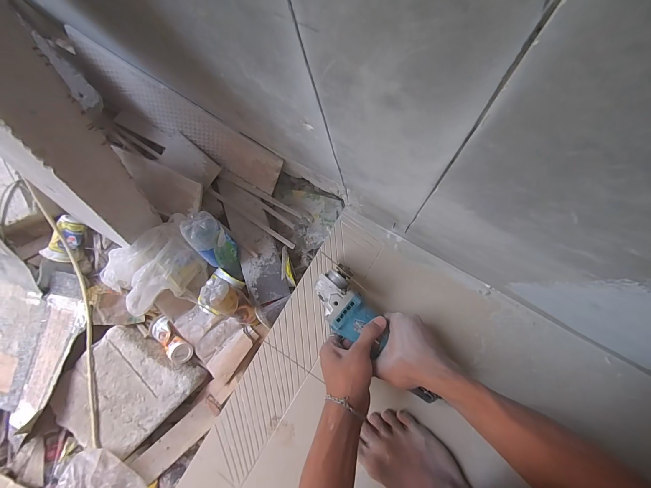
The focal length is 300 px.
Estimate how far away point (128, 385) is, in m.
0.564
